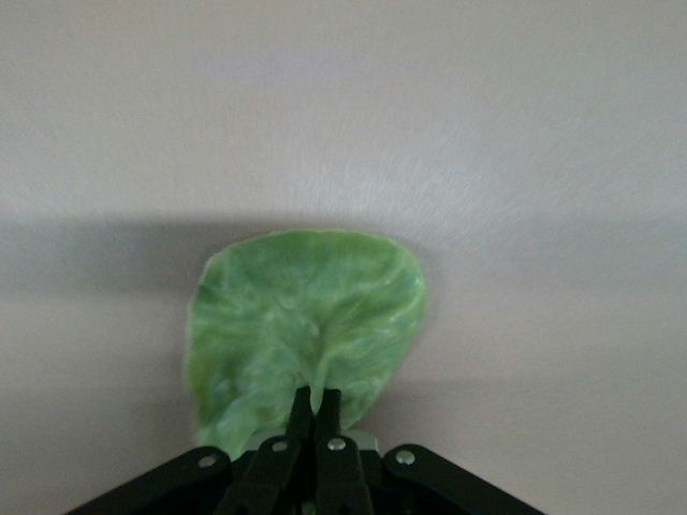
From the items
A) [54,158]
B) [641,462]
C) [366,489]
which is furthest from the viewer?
[641,462]

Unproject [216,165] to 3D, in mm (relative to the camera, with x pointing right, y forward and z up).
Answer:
(-49, 157, 35)

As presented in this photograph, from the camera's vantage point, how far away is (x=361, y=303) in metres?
0.157

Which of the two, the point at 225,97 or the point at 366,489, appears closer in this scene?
the point at 366,489

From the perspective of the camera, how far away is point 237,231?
15.9 cm

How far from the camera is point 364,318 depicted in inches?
6.15

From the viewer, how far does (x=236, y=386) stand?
15.8 cm

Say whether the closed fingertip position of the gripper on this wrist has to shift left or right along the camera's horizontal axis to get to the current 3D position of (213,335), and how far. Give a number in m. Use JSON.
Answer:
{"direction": "left", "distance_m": 0.040}

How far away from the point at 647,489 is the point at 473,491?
0.138 m

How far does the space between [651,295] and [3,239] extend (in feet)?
0.843

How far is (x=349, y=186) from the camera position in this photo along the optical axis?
0.526 ft

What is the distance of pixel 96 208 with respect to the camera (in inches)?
6.14

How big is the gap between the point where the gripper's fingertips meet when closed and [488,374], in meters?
0.071

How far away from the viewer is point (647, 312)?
171 millimetres

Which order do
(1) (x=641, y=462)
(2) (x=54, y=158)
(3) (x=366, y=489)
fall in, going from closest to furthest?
(3) (x=366, y=489) → (2) (x=54, y=158) → (1) (x=641, y=462)

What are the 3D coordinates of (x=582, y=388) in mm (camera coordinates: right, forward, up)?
(99, 172, -54)

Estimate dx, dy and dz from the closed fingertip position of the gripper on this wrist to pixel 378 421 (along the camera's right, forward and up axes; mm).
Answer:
(24, 5, -6)

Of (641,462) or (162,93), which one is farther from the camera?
(641,462)

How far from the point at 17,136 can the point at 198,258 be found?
0.259 ft

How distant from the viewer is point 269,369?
15.7 cm

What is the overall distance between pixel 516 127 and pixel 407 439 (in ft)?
0.436

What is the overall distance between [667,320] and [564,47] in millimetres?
119

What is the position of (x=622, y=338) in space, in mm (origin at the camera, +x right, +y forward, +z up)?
(115, 171, -33)

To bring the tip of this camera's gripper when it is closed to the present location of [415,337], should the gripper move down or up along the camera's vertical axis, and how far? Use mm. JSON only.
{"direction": "up", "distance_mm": 28}

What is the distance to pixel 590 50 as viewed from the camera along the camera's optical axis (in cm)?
16.1
